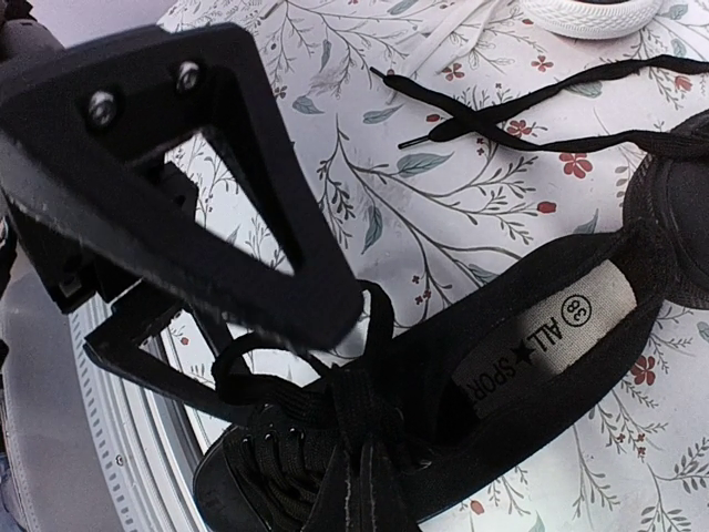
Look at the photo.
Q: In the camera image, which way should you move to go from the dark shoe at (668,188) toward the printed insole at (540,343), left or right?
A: left
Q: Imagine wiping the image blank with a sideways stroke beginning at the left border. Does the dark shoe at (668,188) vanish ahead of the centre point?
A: no
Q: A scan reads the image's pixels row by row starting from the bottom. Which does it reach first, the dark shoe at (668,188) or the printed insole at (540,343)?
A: the printed insole
